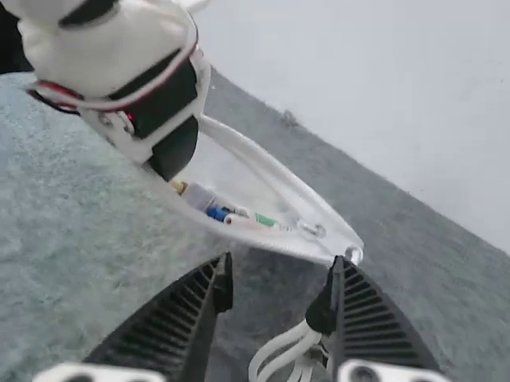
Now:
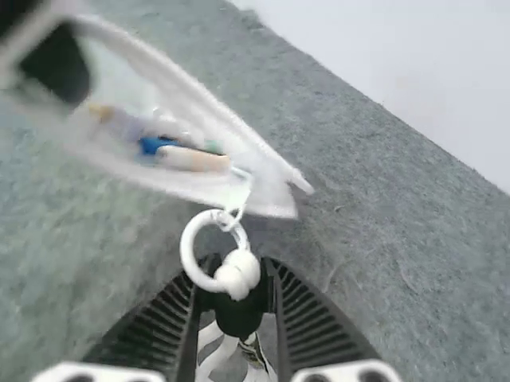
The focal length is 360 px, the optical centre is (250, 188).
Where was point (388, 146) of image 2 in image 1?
[416, 227]
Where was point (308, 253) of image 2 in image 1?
hidden
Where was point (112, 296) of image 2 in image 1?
hidden
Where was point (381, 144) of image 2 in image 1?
[409, 225]
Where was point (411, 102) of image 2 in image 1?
[435, 188]
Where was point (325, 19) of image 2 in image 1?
[353, 119]
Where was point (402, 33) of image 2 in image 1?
[421, 130]
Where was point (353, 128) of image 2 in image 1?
[382, 210]
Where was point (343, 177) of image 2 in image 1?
[377, 252]
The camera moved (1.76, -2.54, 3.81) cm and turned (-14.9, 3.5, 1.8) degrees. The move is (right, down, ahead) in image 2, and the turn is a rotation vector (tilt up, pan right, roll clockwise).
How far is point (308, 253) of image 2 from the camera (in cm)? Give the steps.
In image 1: hidden, so can't triangulate
Depth: about 27.9 cm
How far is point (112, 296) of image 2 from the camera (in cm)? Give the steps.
In image 1: hidden, so can't triangulate
Depth: about 23.7 cm
